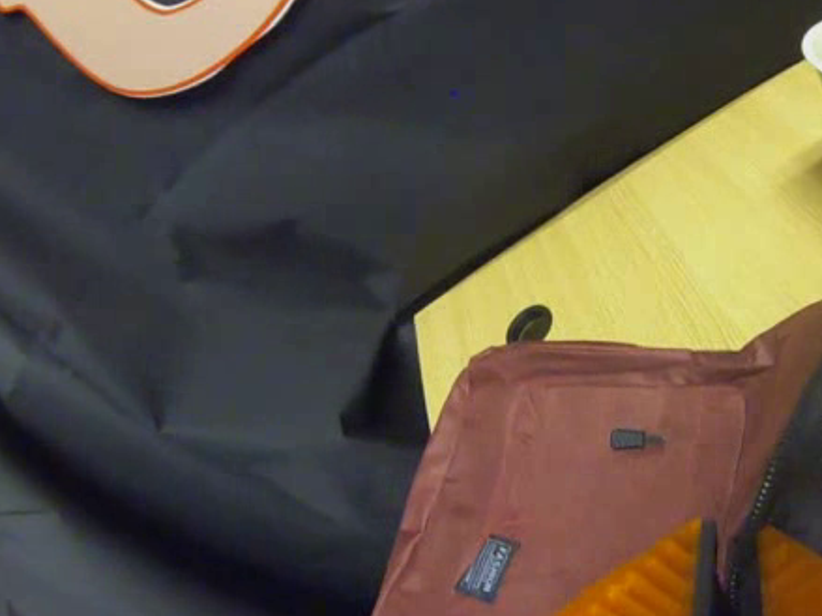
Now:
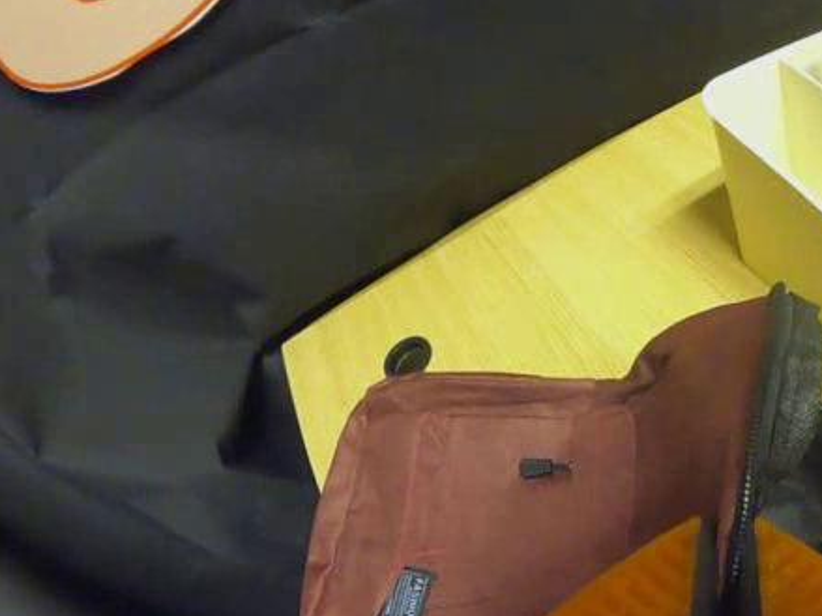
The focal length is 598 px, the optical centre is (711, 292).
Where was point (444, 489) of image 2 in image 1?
[535, 460]
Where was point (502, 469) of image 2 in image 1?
[594, 439]
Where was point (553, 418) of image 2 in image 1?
[647, 388]
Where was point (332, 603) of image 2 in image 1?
[416, 570]
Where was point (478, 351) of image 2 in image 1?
[597, 318]
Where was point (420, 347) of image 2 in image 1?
[542, 315]
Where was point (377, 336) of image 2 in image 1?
[503, 304]
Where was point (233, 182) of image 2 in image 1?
[345, 164]
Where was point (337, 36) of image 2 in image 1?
[425, 18]
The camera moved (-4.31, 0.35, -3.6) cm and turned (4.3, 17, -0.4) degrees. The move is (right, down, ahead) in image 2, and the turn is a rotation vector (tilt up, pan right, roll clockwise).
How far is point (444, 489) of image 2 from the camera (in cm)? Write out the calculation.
Same point in image 1: (535, 460)
Lens distortion: too large to triangulate
Depth by eye ≈ 34.2 cm
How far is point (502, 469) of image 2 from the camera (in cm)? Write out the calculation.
Same point in image 1: (594, 439)
Lens distortion: too large to triangulate
Depth by eye ≈ 35.4 cm
